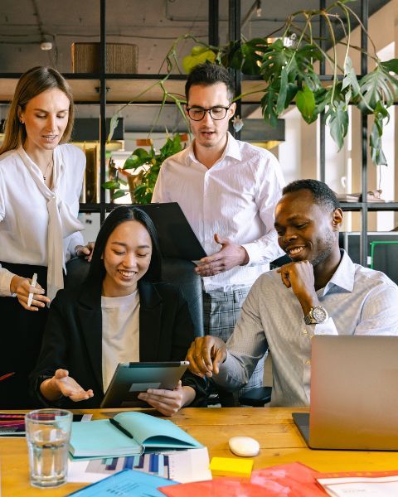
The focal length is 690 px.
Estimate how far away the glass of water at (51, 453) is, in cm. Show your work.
Opposite edges: (48, 409), (48, 487)
Actual size ≈ 13.3 cm
Apparent size = 487 − 409 = 78 px
Depth = focal length × actual size ÷ apparent size = 690 × 13.3 ÷ 78 = 117.7 cm
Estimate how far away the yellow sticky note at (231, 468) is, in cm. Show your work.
Opposite edges: (210, 465), (253, 467)
Actual size ≈ 7.9 cm
Apparent size = √((253 − 210)² + (467 − 465)²) = 43 px
Depth = focal length × actual size ÷ apparent size = 690 × 7.9 ÷ 43 = 126.8 cm
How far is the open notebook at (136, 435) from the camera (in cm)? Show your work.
Opposite edges: (70, 455), (199, 442)
Actual size ≈ 25.8 cm
Apparent size = √((199 − 70)² + (455 − 442)²) = 130 px
Depth = focal length × actual size ÷ apparent size = 690 × 25.8 ÷ 130 = 136.9 cm
